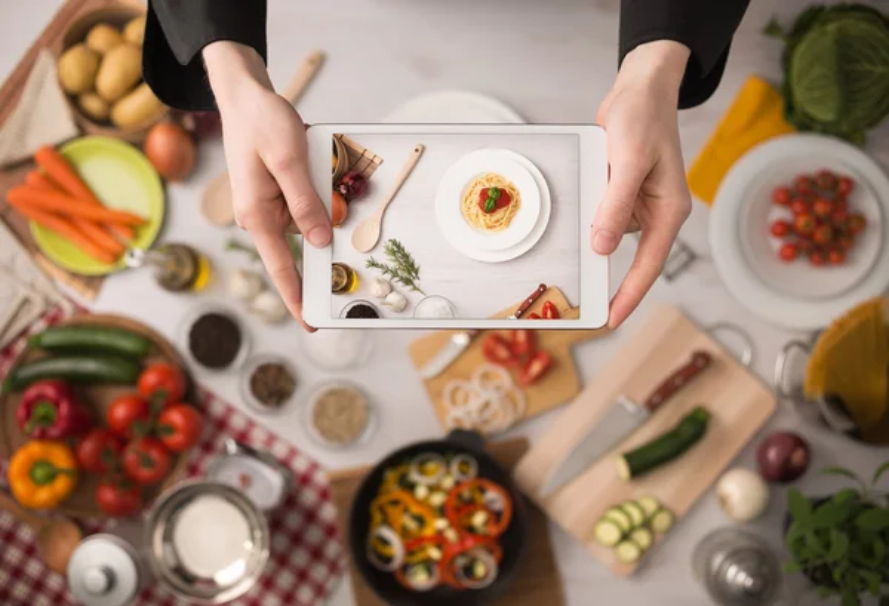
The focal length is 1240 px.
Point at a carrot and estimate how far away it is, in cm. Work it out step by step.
Position in the image: (70, 206)
Endpoints: (6, 193), (142, 222)
Span in pixels = √((142 - 6)² + (222 - 193)²) = 139 px
Physical span ≈ 14.5 cm
Distance from the camera = focal length × physical span / span in pixels = 1240 × 14.5 / 139 = 129.4 cm
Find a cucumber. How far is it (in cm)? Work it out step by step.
Position in the image: (92, 341)
Endpoints: (31, 337), (151, 344)
Span in pixels = √((151 - 31)² + (344 - 337)²) = 120 px
Physical span ≈ 12.6 cm
Distance from the camera = focal length × physical span / span in pixels = 1240 × 12.6 / 120 = 130.2 cm
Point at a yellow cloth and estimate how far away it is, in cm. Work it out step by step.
Position in the image: (738, 135)
Endpoints: (692, 193), (774, 88)
Span in pixels = √((774 - 692)² + (193 - 88)²) = 133 px
Physical span ≈ 13.9 cm
Distance from the camera = focal length × physical span / span in pixels = 1240 × 13.9 / 133 = 129.6 cm
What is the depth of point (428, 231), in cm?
100.5
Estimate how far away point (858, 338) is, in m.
1.254
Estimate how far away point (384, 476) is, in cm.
128.3
